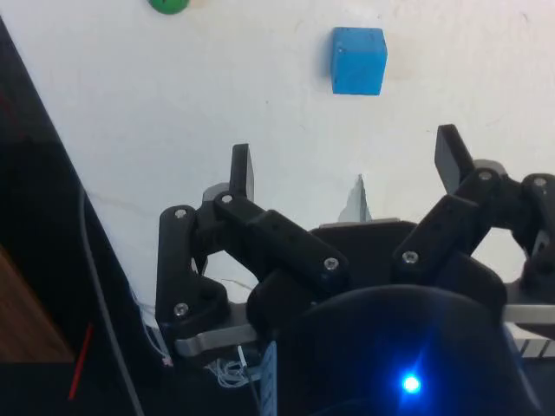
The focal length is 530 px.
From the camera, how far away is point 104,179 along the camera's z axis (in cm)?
71.0

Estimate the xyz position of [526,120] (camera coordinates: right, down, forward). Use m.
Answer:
(0.291, -0.113, 0.625)

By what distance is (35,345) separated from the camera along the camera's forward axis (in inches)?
43.79

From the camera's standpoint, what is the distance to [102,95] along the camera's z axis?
61.3cm

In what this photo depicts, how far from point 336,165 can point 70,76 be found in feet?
1.092

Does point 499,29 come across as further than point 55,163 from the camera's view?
No

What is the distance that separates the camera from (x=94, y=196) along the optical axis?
73.3 centimetres

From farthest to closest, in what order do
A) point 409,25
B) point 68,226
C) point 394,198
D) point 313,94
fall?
point 68,226
point 394,198
point 313,94
point 409,25

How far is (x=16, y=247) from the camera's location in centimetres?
152.3

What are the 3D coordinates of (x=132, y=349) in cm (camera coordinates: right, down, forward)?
(-35.2, 31.7, 127.0)

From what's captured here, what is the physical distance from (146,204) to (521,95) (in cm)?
49.6

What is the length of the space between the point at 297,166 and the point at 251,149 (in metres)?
0.066

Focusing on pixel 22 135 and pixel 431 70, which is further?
pixel 22 135

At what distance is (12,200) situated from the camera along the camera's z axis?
160.5cm

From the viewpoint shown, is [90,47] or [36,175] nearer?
[90,47]

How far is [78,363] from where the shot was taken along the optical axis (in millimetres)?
1192

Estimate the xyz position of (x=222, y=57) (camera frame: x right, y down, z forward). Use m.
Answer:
(-0.061, -0.173, 0.572)

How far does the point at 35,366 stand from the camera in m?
1.187

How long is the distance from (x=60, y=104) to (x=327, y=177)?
33.9cm

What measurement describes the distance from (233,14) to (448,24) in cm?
21.8

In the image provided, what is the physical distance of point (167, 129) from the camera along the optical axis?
25.38 inches

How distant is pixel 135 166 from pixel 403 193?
359 mm

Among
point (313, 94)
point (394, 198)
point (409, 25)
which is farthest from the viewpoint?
point (394, 198)
